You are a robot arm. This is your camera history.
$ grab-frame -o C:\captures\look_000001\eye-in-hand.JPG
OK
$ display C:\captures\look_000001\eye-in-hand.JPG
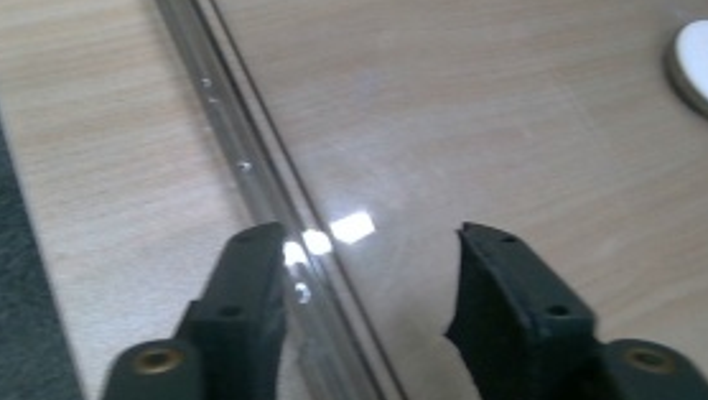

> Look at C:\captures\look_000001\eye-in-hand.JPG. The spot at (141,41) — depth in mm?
127 mm
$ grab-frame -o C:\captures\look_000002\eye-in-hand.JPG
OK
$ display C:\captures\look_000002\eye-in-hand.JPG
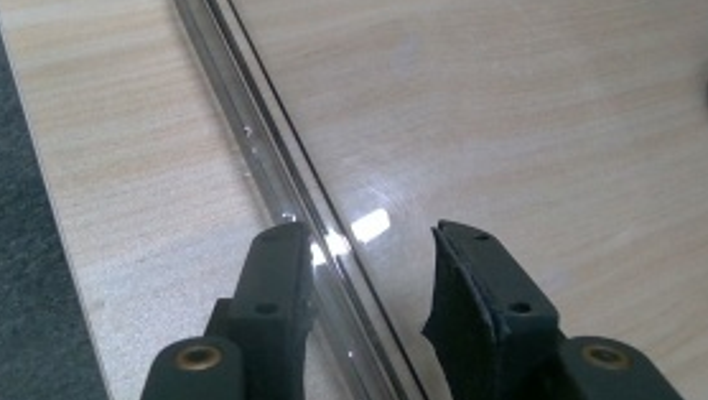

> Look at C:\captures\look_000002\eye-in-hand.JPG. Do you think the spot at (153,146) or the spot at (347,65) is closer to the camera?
the spot at (153,146)
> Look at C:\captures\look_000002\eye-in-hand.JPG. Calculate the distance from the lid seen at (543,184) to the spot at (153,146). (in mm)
92 mm
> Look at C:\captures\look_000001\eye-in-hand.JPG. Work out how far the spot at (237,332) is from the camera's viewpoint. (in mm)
68 mm
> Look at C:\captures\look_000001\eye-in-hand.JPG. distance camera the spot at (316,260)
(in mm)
115 mm
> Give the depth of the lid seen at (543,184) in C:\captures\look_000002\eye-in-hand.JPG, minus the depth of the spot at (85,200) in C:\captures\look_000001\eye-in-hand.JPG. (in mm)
31 mm
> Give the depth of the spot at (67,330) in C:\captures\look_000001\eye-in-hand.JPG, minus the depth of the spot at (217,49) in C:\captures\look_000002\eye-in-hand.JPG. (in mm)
-35 mm
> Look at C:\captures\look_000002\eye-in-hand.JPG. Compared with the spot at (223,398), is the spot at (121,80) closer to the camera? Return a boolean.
false
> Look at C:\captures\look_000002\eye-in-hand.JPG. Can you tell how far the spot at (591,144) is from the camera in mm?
149 mm
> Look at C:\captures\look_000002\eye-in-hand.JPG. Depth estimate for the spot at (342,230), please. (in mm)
119 mm
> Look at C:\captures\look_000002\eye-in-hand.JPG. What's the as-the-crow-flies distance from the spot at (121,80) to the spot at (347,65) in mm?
54 mm
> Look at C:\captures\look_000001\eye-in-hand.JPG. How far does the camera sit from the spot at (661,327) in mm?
130 mm
